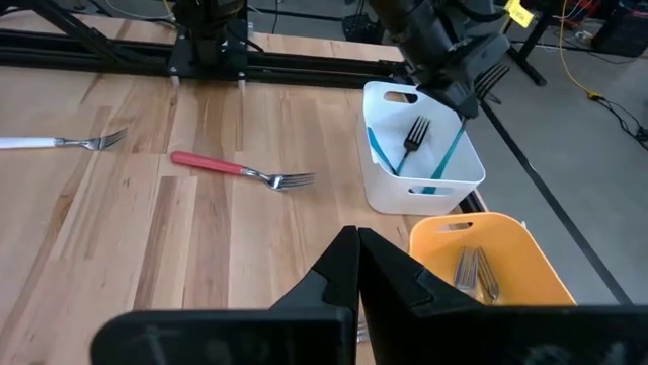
(1) Of point (504, 94) and the blue-handled metal fork seen at (439, 170), is the latter farther from the camera? Write 1 for yes and 0 for no.
Solution: 0
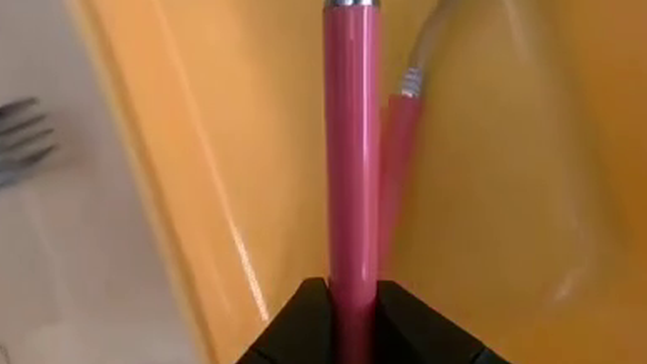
(2) Of the red-handled fork seen at (349, 157) and point (99, 134), is the latter farther from the camera? Write 1 for yes and 0 for no.
Solution: 1
